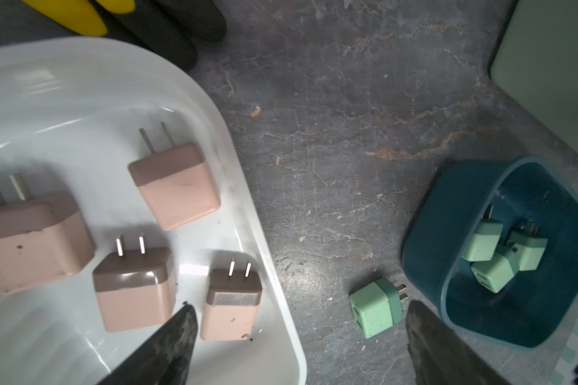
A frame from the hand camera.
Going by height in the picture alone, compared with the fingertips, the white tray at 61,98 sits higher.
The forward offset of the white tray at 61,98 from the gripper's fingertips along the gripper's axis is 0.07 m.
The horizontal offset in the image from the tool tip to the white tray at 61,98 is 0.13 m left.
